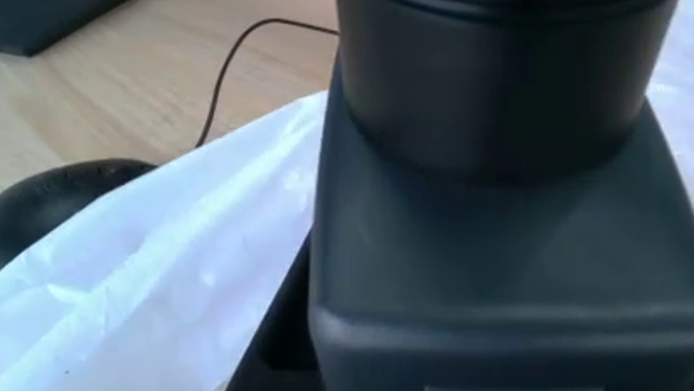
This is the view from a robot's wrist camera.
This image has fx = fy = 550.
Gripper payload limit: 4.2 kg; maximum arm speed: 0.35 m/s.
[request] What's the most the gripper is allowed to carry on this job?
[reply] 4.2 kg
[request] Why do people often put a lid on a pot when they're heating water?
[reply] A lid traps heat and steam, so the water boils sooner.
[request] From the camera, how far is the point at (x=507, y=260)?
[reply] around 5.6 cm
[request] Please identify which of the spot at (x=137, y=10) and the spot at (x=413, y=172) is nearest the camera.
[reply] the spot at (x=413, y=172)
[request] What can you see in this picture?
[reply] A large dark object with a rounded, cylinder-like upper part stands in front of a crumpled white sheet on a light wooden surface, with a thin dark cable behind.
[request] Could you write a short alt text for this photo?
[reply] Close-up of a smooth black object beside crinkled white material on a pale wood surface.
